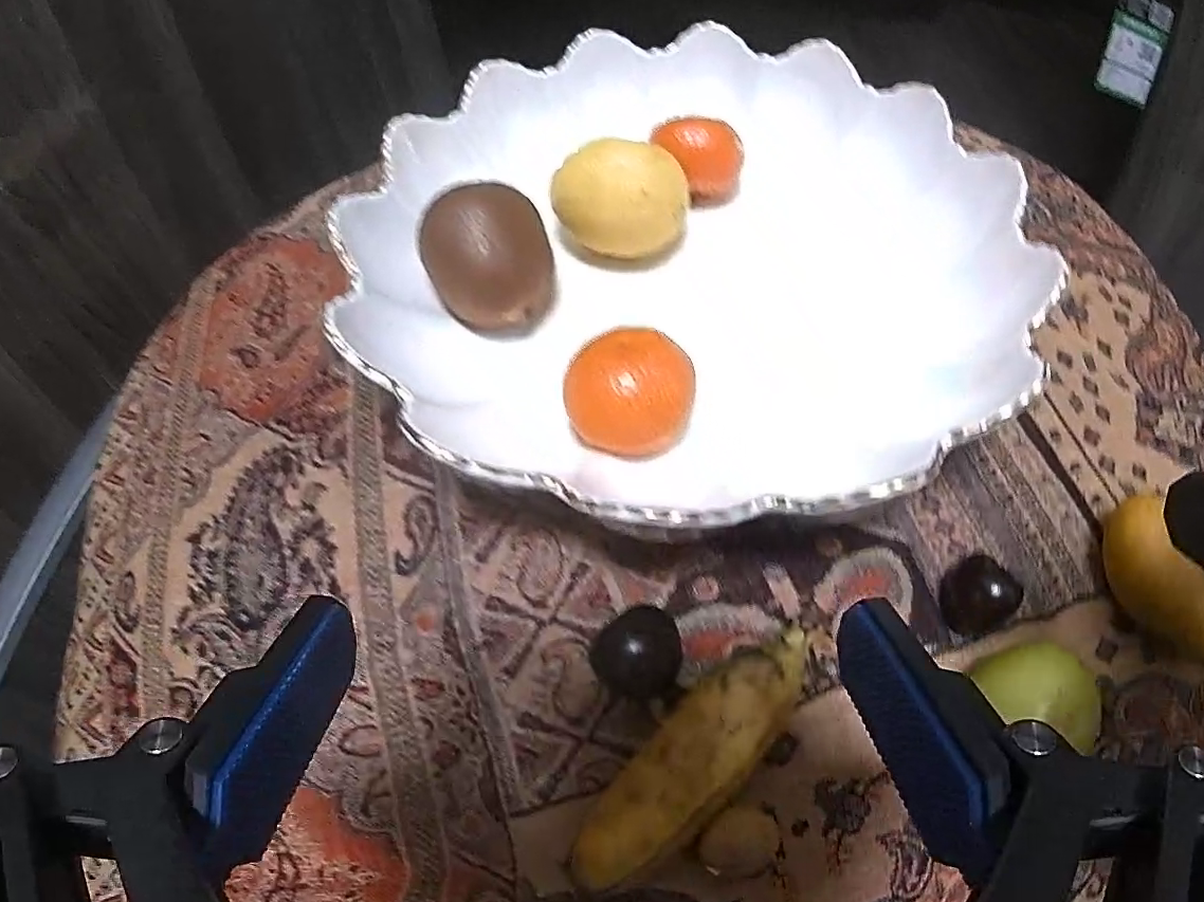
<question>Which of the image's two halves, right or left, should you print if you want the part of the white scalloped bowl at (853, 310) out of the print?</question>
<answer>Left.</answer>
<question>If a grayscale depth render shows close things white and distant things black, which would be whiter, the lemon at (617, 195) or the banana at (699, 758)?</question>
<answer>The banana.</answer>
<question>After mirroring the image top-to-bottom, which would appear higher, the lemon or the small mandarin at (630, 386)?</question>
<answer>The small mandarin.</answer>
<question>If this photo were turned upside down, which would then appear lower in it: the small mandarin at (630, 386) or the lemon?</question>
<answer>The lemon.</answer>
